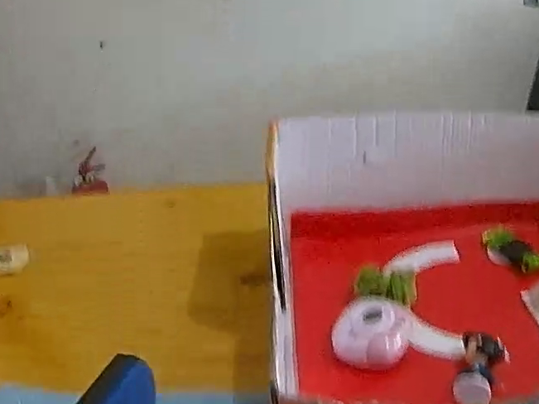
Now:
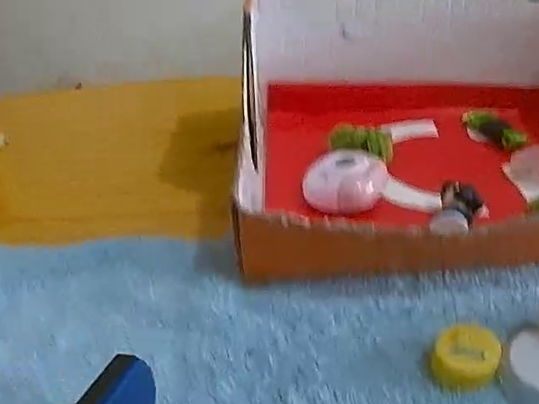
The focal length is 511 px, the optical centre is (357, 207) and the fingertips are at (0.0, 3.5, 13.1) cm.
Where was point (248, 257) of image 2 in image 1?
out of view
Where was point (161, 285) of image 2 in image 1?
out of view
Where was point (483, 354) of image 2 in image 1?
out of view
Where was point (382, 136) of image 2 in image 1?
[406, 278]
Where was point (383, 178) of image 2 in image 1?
[409, 326]
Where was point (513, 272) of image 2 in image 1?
out of view
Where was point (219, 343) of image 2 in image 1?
out of view
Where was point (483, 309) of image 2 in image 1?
out of view
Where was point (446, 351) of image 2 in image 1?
out of view
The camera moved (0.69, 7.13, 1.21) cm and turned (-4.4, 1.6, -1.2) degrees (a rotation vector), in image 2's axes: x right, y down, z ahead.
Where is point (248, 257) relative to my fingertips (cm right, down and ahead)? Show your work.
Match in image 1: out of view, so can't triangulate
Depth by eye ≈ 24.4 cm
Right of the camera = (x − centre x) × depth / focal length = (248 − 357) × 24.4 / 511 = -5.2 cm
Down from the camera = (y − centre y) × depth / focal length = (257 − 207) × 24.4 / 511 = 2.4 cm
From the fingertips = (right, down, depth) − fingertips = (-5.2, 2.4, 24.4) − (0.0, 3.5, 13.1) = (-5.2, -1.1, 11.3) cm
Between the fingers? no
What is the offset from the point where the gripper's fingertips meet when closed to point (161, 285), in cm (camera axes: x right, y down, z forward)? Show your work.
Match in image 1: out of view, so can't triangulate
Depth by eye ≈ 25.0 cm
Right of the camera ≈ -10.3 cm
Down from the camera ≈ 4.0 cm
From the fingertips = (right, down, depth) − fingertips = (-10.3, 4.0, 25.0) − (0.0, 3.5, 13.1) = (-10.3, 0.5, 11.9) cm
Between the fingers? no
